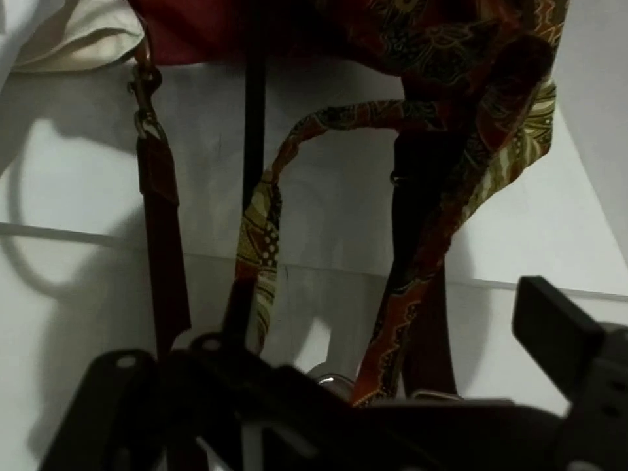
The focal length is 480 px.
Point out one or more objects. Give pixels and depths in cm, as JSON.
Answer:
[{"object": "metal clip", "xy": [142, 97], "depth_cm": 27.2}, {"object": "reddish-brown leather strap", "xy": [430, 333], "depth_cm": 25.4}, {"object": "patterned cloth handle", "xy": [401, 307], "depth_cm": 23.3}]

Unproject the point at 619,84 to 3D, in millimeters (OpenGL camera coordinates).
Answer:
(293, 145, -474)

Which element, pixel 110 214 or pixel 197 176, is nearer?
pixel 110 214

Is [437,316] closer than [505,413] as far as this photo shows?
No

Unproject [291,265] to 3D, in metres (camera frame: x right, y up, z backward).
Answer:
(-0.014, -0.018, -0.289)

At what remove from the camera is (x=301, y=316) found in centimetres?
27.2

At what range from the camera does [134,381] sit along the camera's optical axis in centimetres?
9.9

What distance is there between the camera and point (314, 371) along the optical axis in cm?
25.6

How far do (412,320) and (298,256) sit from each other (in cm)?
8.9

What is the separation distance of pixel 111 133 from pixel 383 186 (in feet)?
0.618

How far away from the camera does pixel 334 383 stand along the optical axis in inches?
9.77

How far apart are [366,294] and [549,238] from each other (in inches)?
7.98

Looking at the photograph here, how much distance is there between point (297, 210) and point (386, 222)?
6.7cm

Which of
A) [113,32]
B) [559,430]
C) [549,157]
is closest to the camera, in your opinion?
[559,430]

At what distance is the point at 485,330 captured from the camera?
1.065ft

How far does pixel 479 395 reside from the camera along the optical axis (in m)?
0.296

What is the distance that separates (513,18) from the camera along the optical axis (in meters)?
0.260

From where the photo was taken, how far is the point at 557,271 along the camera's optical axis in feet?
1.290
